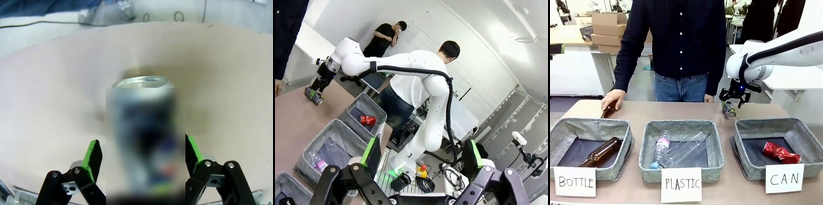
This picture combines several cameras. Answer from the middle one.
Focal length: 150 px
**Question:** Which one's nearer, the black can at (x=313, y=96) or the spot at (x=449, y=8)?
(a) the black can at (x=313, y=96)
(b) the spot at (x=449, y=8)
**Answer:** a

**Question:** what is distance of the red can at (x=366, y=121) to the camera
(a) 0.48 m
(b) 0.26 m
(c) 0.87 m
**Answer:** c

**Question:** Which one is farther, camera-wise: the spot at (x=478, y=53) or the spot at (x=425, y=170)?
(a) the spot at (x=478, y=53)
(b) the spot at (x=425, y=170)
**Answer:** a

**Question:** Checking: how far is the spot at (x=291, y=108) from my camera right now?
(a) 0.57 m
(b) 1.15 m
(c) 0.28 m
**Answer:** a

